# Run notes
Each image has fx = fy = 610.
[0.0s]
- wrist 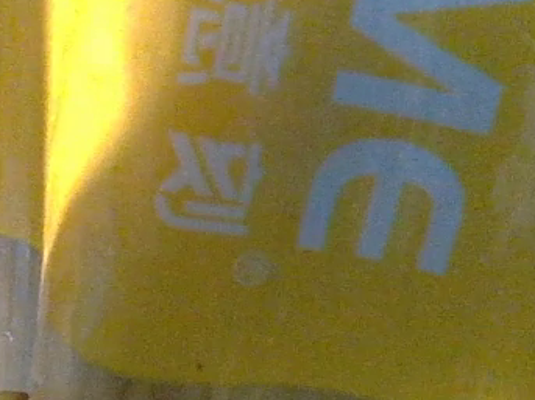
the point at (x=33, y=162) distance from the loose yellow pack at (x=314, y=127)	3.9 cm.
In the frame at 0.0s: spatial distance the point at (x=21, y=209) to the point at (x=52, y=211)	1.6 cm.
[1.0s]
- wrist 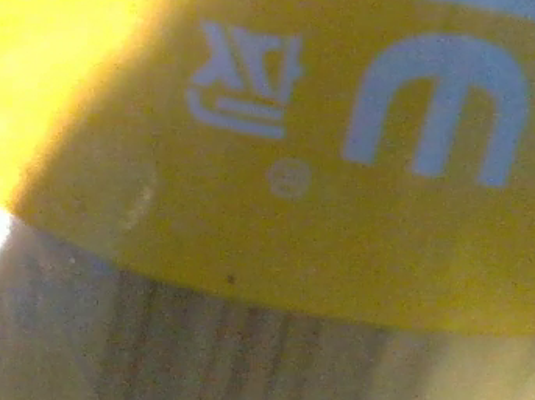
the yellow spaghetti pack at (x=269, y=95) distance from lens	5.8 cm.
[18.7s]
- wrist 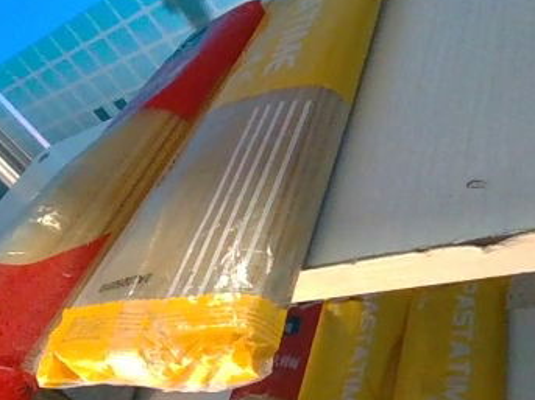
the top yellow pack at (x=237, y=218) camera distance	20.2 cm.
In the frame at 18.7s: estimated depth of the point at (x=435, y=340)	47.5 cm.
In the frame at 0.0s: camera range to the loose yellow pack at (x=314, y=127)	6.0 cm.
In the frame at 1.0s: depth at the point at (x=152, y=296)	6.5 cm.
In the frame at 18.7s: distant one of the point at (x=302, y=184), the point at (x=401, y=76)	The point at (x=401, y=76).
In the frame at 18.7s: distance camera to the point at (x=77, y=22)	65.7 cm.
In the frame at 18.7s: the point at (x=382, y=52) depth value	28.3 cm.
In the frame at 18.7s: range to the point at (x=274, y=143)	22.6 cm.
